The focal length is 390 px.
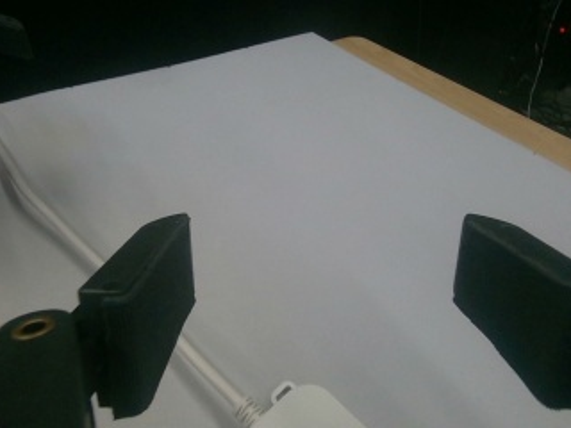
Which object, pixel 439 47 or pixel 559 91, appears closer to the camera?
pixel 439 47

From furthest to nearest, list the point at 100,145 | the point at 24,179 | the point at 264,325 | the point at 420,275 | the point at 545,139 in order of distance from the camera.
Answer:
the point at 545,139
the point at 100,145
the point at 24,179
the point at 420,275
the point at 264,325

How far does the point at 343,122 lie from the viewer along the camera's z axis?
439 millimetres

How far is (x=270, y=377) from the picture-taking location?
0.230 m

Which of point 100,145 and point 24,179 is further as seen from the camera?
point 100,145

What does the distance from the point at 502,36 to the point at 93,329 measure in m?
2.124

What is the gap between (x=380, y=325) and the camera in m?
0.257

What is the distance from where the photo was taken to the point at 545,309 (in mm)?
71

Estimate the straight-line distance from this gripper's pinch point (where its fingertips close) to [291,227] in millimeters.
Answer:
207

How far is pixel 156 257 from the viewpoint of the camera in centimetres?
7.6

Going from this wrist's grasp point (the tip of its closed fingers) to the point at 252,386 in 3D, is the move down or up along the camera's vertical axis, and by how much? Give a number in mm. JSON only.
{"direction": "down", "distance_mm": 93}

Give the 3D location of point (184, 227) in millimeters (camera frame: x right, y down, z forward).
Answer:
(-24, 3, 92)

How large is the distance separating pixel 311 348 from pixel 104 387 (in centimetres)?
19.1

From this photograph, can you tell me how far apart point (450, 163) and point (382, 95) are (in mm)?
146

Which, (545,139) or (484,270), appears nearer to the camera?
(484,270)

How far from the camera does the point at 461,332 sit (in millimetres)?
255

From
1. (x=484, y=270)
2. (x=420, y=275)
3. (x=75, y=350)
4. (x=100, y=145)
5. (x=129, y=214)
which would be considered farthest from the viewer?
(x=100, y=145)

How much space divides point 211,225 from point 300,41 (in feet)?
1.345

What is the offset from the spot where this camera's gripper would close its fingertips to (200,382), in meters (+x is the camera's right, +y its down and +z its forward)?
(-0.058, 0.091, 0.114)

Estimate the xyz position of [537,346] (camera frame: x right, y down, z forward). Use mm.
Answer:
(48, 25, 74)

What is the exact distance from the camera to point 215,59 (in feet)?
1.807

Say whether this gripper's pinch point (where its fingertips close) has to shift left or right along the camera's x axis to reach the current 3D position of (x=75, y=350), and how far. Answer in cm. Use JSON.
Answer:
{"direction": "left", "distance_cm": 3.8}

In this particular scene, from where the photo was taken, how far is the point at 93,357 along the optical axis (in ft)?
0.213

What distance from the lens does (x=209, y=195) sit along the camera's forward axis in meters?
0.345

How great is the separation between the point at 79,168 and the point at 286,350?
0.266 m

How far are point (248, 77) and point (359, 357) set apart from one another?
396mm

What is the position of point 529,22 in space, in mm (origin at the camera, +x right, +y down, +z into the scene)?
(1078, -850, 1717)
